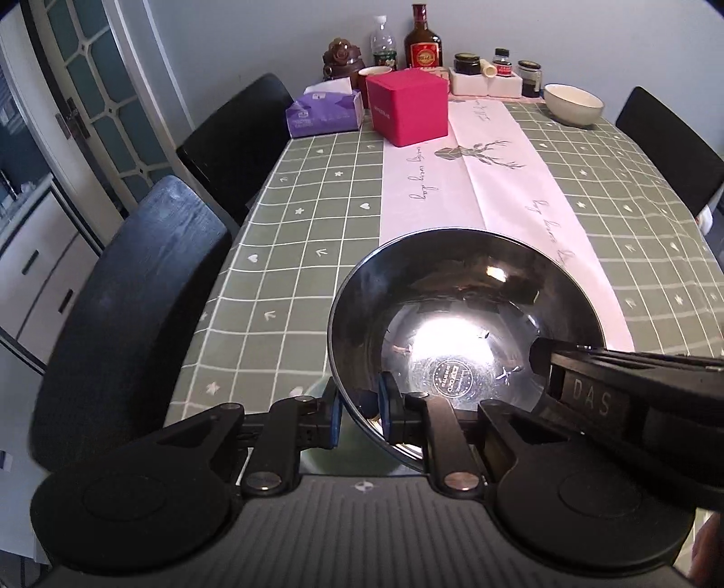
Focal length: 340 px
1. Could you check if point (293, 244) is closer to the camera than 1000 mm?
Yep
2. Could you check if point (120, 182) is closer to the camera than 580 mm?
Nope
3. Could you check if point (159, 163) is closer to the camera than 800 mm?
Nope
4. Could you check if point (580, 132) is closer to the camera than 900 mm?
Yep
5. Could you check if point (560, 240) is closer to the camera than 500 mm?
Yep
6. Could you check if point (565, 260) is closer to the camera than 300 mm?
Nope
